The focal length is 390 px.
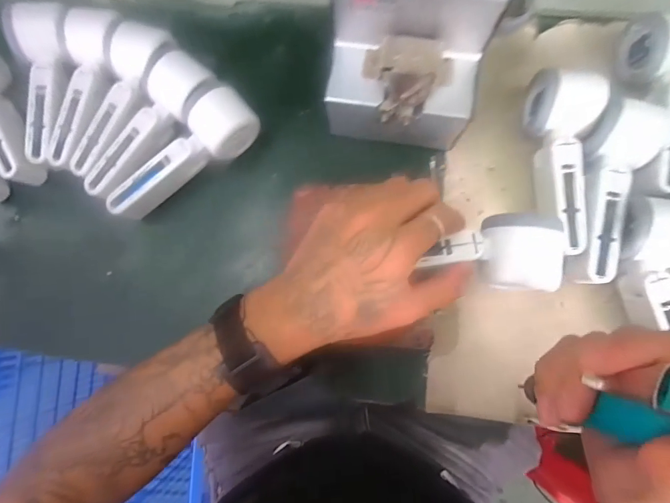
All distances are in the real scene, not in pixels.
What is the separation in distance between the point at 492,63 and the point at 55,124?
1.454 feet

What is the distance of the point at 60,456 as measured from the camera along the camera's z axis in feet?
0.810

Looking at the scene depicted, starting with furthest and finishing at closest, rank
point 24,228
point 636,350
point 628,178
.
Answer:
point 24,228 → point 628,178 → point 636,350

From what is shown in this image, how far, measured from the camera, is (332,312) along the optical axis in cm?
25.1

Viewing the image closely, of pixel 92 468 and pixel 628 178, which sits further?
pixel 628 178

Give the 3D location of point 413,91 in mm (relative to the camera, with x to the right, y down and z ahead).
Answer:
(64, -131, 322)

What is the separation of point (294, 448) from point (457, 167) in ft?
1.250

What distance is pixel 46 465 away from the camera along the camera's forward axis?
244 millimetres

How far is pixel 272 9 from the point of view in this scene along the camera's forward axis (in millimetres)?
423

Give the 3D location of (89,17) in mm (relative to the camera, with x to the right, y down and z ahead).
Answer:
(-244, -232, 376)

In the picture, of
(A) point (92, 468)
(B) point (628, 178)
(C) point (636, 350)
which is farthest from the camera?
(B) point (628, 178)

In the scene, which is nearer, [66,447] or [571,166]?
[66,447]

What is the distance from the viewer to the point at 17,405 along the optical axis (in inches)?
29.46

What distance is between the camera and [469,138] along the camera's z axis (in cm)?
40.0

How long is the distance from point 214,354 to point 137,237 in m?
0.201

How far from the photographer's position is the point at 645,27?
36.3 centimetres

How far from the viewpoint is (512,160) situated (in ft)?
1.289

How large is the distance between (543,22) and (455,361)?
351mm

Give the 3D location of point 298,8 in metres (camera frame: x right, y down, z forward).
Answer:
(-0.041, -0.265, 0.423)

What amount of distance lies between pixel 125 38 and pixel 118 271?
0.229 metres

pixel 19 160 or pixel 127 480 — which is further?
pixel 19 160

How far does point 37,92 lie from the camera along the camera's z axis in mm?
375

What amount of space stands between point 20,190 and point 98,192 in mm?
117
